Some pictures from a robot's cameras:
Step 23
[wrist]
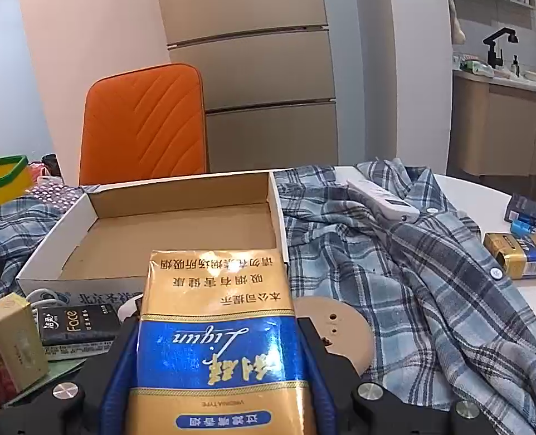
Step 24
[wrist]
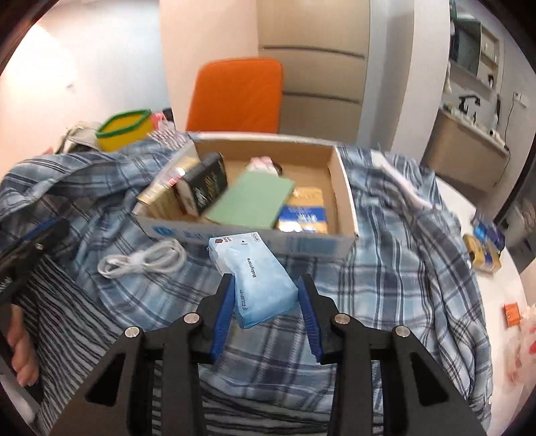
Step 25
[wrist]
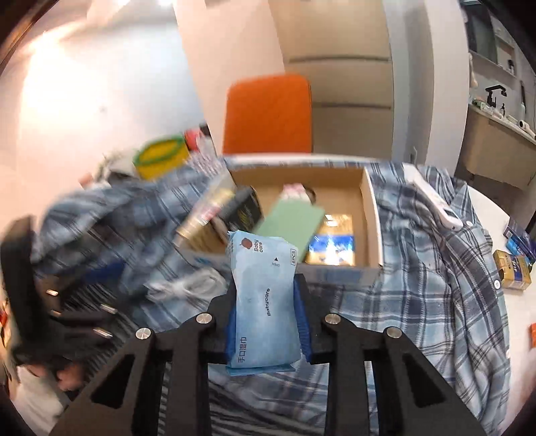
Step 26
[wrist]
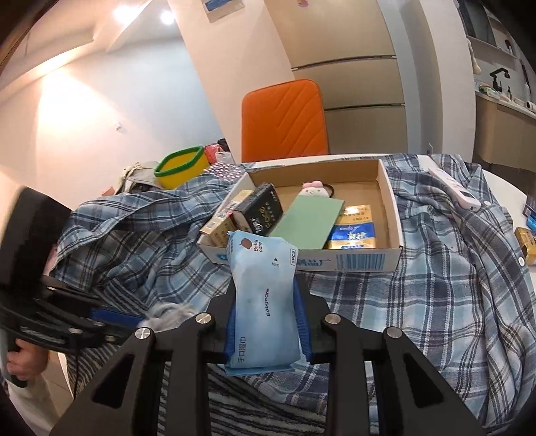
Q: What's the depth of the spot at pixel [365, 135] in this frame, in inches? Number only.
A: 34.3
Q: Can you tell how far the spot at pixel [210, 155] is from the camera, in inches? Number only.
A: 105.7
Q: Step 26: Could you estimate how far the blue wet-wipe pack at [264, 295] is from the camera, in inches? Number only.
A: 3.9
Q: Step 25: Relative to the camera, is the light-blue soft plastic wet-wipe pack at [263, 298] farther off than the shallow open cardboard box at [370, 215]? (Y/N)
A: N
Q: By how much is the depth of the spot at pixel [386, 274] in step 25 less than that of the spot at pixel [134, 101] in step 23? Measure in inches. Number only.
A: 18.8
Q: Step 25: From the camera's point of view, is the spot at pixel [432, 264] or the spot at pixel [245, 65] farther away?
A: spot at pixel [245, 65]
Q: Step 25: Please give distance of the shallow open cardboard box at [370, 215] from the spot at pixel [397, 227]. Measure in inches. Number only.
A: 1.8
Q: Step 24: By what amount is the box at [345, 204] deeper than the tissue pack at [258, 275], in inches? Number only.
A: 3.7
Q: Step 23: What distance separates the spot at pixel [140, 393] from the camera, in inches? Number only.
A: 3.2
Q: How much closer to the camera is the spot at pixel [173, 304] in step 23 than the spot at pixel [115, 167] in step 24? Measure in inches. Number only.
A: 5.6
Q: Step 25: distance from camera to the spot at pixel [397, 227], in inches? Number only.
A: 9.3
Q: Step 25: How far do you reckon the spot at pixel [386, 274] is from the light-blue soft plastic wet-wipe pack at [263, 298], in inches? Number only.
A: 6.6
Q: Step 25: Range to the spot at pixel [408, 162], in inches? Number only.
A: 47.0
